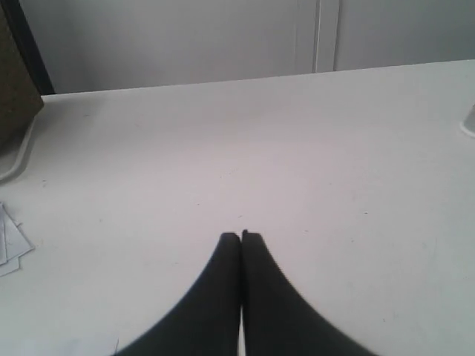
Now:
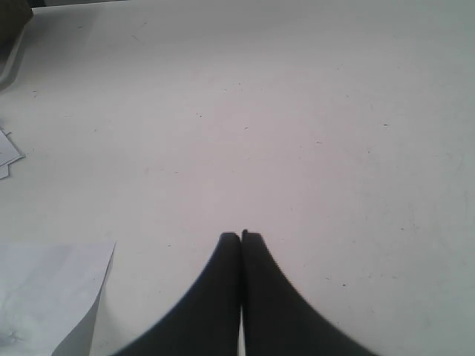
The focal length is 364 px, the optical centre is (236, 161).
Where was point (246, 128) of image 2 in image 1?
[238, 216]
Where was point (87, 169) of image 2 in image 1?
[92, 261]
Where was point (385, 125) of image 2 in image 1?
[363, 213]
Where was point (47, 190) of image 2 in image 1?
[54, 283]
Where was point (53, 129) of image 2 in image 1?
[61, 220]
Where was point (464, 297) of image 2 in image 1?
out of view
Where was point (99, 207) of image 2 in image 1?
[102, 301]
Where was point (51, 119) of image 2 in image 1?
[59, 209]
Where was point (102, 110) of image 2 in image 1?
[106, 200]
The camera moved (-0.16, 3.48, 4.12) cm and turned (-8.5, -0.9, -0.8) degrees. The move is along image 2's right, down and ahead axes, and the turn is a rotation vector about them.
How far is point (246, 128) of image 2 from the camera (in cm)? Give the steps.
In image 1: (238, 216)
Lens distortion: small
Corrected for the turn = (238, 216) rotated by (8.5, 0.9, 0.8) degrees = (243, 162)
Shift in y = 162 − 128 = 34 px
Pixels from centre = 162 − 161 = 1 px
Depth = (focal length × move down − pixels from centre × move ahead) / shift = (364 × 3.48 − 1 × 4.12) / 34 = (1266.72 − 4.12) / 34 = 1262.6 / 34 = 37.1 cm
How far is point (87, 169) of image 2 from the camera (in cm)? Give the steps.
In image 1: (92, 261)
Lens distortion: small
Corrected for the turn = (92, 261) rotated by (8.5, 0.9, 0.8) degrees = (102, 202)
Shift in y = 202 − 169 = 33 px
Pixels from centre = 202 − 161 = 41 px
Depth = (focal length × move down − pixels from centre × move ahead) / shift = (364 × 3.48 − 41 × 4.12) / 33 = (1266.72 − 168.92) / 33 = 1097.8 / 33 = 33.3 cm
